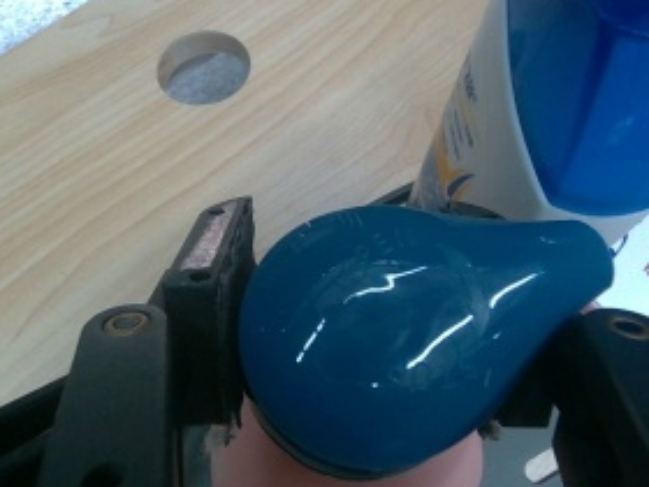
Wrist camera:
From the camera's spot, on which side of the bottle at (x=633, y=42) should I tell someone to look for the glossy teal cap at (x=409, y=300), left or right?
A. right
B. left
B
Numbering them 1 and 2 from the right in this photo, which gets number 1, the glossy teal cap at (x=409, y=300) or the bottle at (x=633, y=42)?
A. the bottle
B. the glossy teal cap
A
